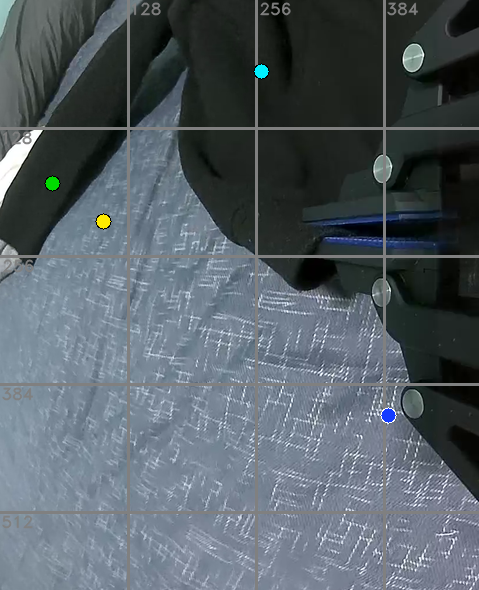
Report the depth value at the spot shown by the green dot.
37.5 cm.
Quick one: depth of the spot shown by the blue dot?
13.7 cm.
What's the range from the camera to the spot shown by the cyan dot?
18.1 cm.
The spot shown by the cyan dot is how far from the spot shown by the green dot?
30.9 cm.
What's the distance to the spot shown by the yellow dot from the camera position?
32.6 cm.
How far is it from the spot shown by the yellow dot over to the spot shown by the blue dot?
29.8 cm.
